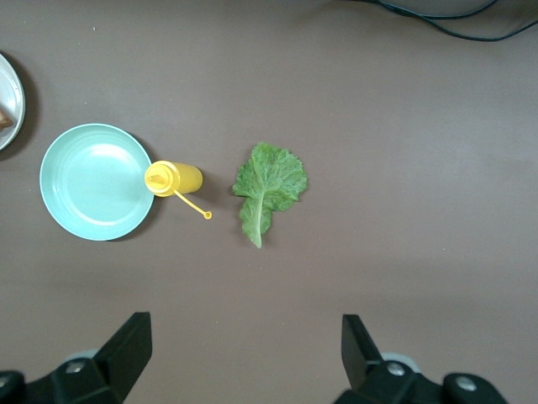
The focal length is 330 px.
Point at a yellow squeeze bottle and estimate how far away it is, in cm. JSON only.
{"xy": [166, 178], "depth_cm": 41.8}
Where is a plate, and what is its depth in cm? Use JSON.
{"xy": [96, 194], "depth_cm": 56.9}
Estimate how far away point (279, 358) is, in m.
0.597
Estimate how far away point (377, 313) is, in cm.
58.7
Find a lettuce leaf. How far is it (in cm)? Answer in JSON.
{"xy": [271, 180], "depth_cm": 55.0}
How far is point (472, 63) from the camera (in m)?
0.549
